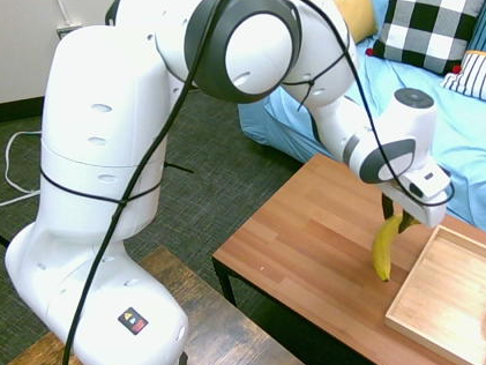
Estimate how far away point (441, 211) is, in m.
0.882
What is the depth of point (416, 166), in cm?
84.2
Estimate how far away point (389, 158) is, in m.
0.747
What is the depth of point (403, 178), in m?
0.855
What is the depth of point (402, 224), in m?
0.992
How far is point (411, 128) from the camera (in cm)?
76.6
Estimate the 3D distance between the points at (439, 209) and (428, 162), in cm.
9.2
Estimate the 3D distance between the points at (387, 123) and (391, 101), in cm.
4.3
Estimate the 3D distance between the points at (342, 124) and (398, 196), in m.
0.228
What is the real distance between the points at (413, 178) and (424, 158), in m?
0.040
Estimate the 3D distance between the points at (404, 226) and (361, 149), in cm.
30.2
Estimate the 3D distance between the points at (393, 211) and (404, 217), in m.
0.052
